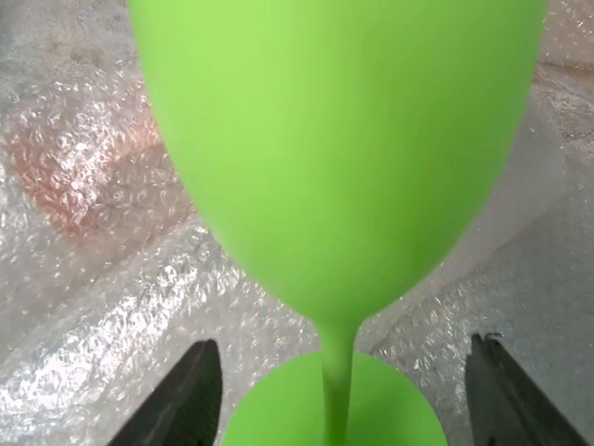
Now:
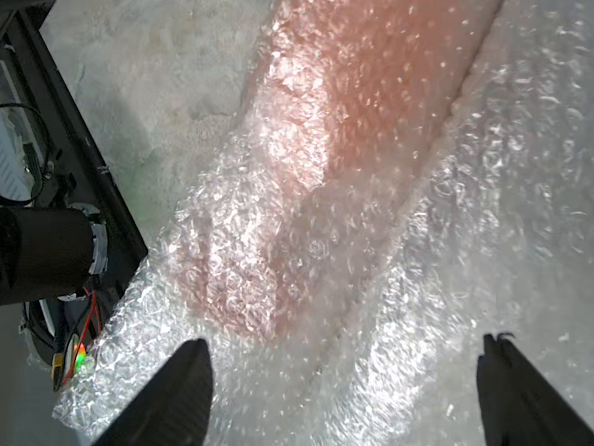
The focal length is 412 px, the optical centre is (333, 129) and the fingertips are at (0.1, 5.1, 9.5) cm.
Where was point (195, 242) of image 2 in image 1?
[58, 112]
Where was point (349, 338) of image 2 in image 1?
[141, 259]
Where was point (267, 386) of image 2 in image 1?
[36, 270]
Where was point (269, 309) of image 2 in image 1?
[90, 198]
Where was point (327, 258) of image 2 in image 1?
[159, 189]
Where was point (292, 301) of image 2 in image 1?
[112, 204]
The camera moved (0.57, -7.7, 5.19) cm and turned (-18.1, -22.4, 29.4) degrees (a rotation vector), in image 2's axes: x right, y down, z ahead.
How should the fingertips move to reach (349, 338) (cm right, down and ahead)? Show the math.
Match in image 1: (141, 259)
Lens distortion: small
With the camera's turn undone = (141, 259) rotated by (18.1, 22.4, -29.4) degrees = (360, 153)
Parallax in y = 153 - 338 = -185 px
Pixels from centre = 153 - 129 = 24 px
Depth = (focal length * move down - pixels from centre * move ahead) / parallax = (412 * (-7.7) - 24 * 5.19) / (-185) = (-3172.4 - 124.56) / (-185) = -3296.96 / (-185) = 17.8 cm
Right of the camera ~ 0.7 cm
Down from the camera ~ 8.4 cm
From the fingertips = (right, down, depth) - fingertips = (0.7, 8.4, 17.8) - (0.1, 5.1, 9.5) = (0.6, 3.3, 8.3) cm
Between the fingers? no
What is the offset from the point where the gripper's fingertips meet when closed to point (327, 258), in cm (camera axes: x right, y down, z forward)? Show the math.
Match in image 1: (159, 189)
Lens distortion: small
With the camera's turn undone = (159, 189) rotated by (18.1, 22.4, -29.4) degrees = (340, 94)
Parallax in y = 94 - 258 = -164 px
Pixels from centre = 94 - 129 = -35 px
Depth = (focal length * move down - pixels from centre * move ahead) / parallax = (412 * (-7.7) - (-35) * 5.19) / (-164) = (-3172.4 - (-181.65)) / (-164) = -2990.75 / (-164) = 18.2 cm
Right of the camera ~ -0.3 cm
Down from the camera ~ 5.3 cm
From the fingertips = (right, down, depth) - fingertips = (-0.3, 5.3, 18.2) - (0.1, 5.1, 9.5) = (-0.4, 0.2, 8.7) cm
Between the fingers? no
